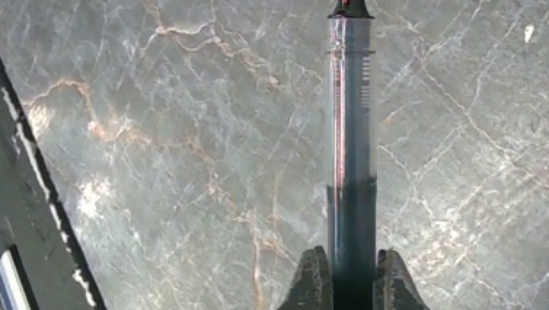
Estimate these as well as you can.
Operator: Roughly how far is the dark slim pen at (351, 120) from the spot at pixel (386, 160) in the actual scene?
Robot: 11.3 cm
Operator: Need to know if the spot at pixel (457, 204) is further from the camera than the spot at pixel (222, 288). Write 1 for yes and 0 for no.
Robot: 0
Operator: How much distance separates the camera from the dark slim pen at (351, 120)?
Robot: 11.6 cm
Operator: How far is the spot at pixel (179, 243) from where the picture was taken?
Robot: 28.9 cm
Operator: What is the depth value of the spot at pixel (117, 133)?
Robot: 33.5 cm
Operator: Depth to the spot at pixel (386, 160), please.
Robot: 22.5 cm
Operator: What's the distance from my viewpoint to the spot at pixel (420, 98)?
Robot: 22.0 cm
